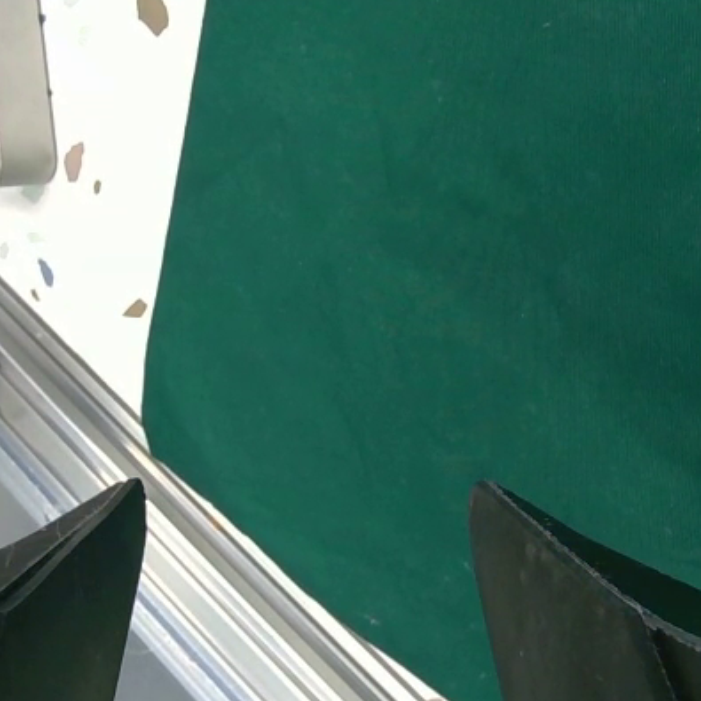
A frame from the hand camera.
* **jaw tips to the metal strip seen at (327, 691) forward along the approach axis:** 29 millimetres
